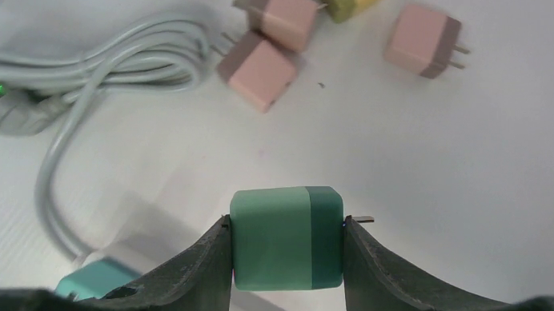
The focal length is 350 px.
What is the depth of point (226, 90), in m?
0.268
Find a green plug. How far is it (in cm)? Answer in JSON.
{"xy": [287, 239], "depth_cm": 13.7}
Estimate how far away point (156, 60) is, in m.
0.235
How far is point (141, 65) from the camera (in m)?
0.238
